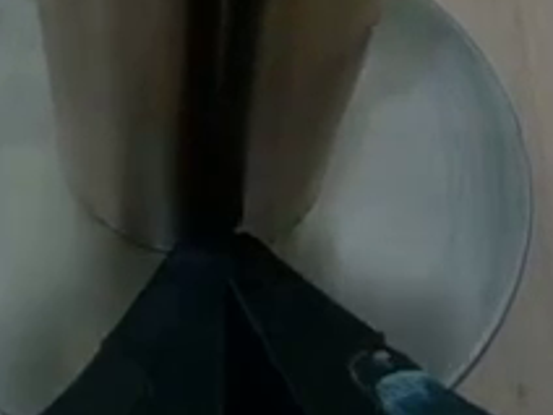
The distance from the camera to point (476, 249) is 5.5 inches.
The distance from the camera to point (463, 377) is 5.1 inches.
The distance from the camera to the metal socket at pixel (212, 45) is 3.4 inches.
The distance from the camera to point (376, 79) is 6.0 inches.
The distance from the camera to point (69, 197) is 4.9 inches.
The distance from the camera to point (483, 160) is 5.8 inches.
